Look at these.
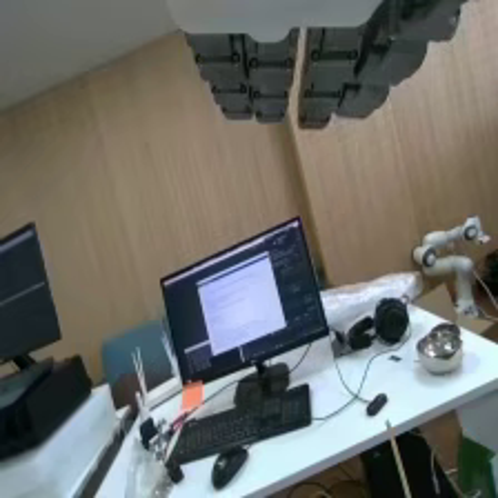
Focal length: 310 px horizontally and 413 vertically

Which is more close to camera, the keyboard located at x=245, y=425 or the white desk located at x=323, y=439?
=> white desk
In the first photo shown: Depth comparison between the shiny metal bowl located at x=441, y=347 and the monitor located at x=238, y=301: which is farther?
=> monitor
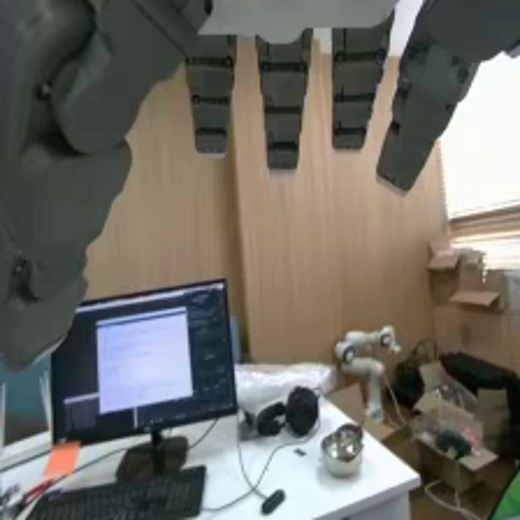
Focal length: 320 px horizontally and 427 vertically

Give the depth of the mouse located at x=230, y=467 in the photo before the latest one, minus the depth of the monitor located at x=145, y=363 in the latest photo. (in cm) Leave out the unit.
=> -21.6
